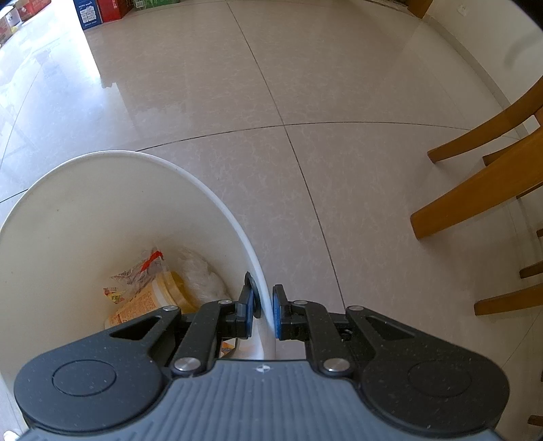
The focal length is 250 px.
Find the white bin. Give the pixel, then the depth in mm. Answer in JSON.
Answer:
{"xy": [101, 189], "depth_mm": 159}

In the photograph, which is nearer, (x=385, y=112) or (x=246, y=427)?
(x=246, y=427)

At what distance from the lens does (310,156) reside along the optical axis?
1.606ft

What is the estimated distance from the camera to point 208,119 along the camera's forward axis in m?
0.48

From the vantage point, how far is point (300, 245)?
431 mm

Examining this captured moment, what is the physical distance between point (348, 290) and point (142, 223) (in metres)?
0.35

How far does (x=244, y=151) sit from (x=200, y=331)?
1.443ft

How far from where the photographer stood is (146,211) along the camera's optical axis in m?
0.19

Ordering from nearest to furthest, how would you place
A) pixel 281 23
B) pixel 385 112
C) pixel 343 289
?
pixel 343 289
pixel 385 112
pixel 281 23

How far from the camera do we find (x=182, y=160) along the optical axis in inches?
17.59

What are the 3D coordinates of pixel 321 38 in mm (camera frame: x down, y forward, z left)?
(-678, 666, -187)

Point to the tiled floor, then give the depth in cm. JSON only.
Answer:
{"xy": [305, 84], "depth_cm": 56.1}

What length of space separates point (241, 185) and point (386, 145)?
1.208 ft

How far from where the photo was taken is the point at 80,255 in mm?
193

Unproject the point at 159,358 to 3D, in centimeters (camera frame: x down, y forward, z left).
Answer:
(3.7, 6.4, 3.2)

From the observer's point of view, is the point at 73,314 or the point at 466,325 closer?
the point at 73,314

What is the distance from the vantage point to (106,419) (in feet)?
0.11

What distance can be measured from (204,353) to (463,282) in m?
0.64

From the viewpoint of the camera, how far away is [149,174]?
150 millimetres
